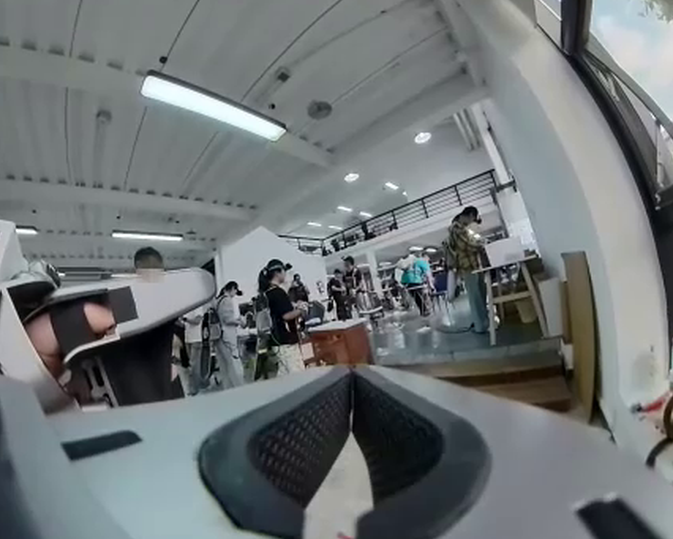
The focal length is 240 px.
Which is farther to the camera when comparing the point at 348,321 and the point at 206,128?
the point at 348,321

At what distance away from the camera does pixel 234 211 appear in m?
3.863

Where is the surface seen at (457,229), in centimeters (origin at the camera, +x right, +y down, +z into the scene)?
(146.3, -47.1, 267.3)

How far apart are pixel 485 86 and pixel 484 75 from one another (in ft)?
0.677

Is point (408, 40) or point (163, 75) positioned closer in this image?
point (163, 75)

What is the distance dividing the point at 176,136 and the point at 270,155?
1.105 metres

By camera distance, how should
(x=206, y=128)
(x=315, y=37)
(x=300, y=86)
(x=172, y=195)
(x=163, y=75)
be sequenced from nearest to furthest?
(x=163, y=75) < (x=315, y=37) < (x=300, y=86) < (x=206, y=128) < (x=172, y=195)

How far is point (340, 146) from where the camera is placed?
274.0 centimetres

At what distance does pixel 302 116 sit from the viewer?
2.139 meters

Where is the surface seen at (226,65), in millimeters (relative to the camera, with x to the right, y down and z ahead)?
(-860, -1517, 1386)

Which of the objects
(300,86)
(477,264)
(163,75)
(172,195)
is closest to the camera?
(163,75)

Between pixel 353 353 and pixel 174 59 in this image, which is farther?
pixel 353 353

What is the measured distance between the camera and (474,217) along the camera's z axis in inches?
103.45

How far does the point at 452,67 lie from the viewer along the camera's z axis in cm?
165.7

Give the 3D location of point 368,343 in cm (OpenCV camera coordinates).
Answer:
(36.8, 86.4, 271.1)

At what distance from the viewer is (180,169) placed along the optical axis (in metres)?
2.568

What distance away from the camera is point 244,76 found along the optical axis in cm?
152.7

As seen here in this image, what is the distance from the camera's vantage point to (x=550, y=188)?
1.115m

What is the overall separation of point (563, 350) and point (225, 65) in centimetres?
346.6

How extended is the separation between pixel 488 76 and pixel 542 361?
2296 mm

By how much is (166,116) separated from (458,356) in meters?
3.595

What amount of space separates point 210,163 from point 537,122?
3.154 meters

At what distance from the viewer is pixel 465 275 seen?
2.608 m
